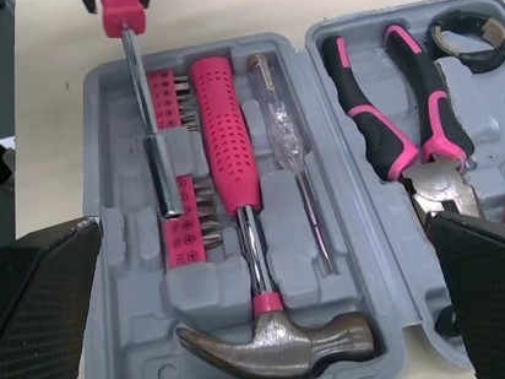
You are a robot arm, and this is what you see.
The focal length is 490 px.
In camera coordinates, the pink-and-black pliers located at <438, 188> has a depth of 21.3 cm.
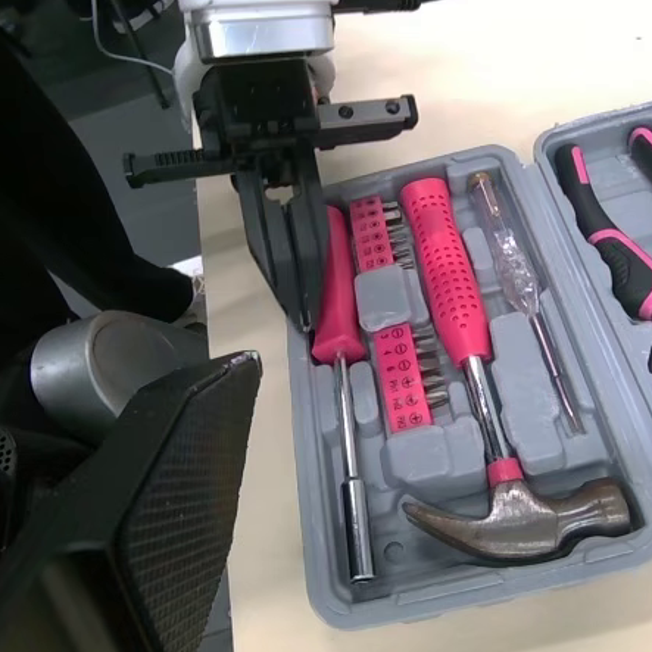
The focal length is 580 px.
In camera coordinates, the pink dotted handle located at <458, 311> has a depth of 23.5 cm.
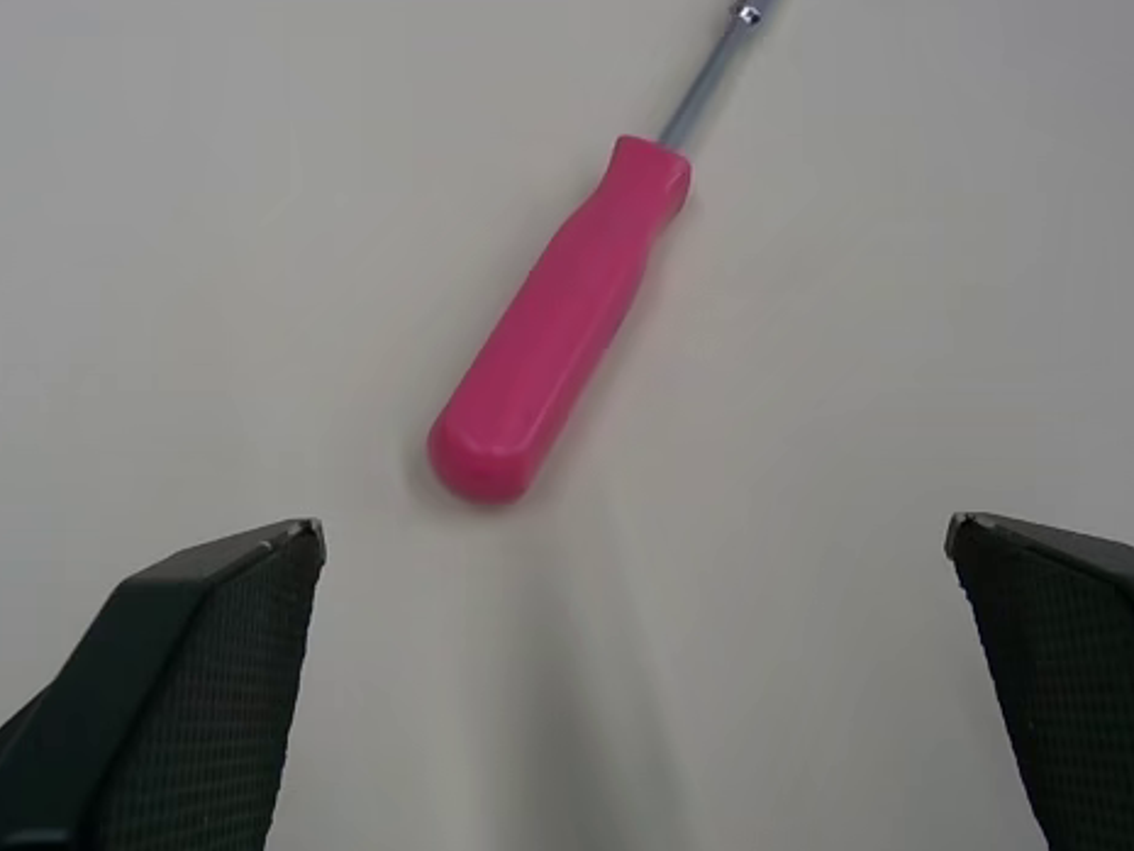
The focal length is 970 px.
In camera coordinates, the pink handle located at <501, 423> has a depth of 17.5 cm.
